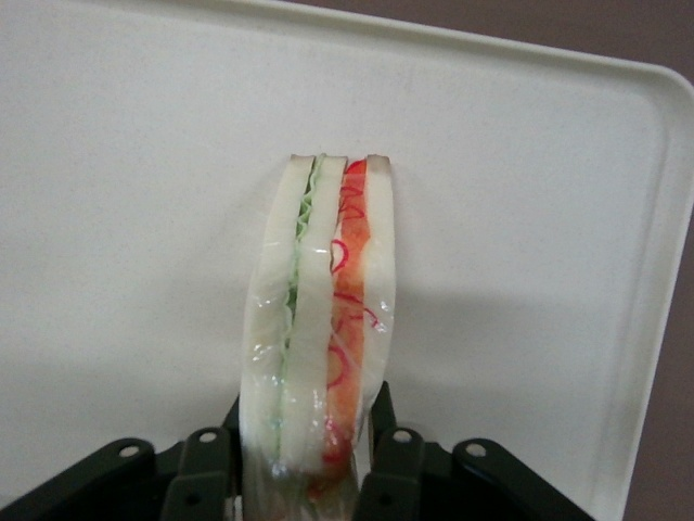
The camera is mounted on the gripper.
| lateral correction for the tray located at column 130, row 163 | left |
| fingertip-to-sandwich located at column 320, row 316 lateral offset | right by 0.003 m |
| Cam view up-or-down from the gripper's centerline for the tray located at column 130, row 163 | up |
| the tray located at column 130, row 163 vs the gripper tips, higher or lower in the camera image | higher |
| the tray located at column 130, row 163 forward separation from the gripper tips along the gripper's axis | 0.048 m |
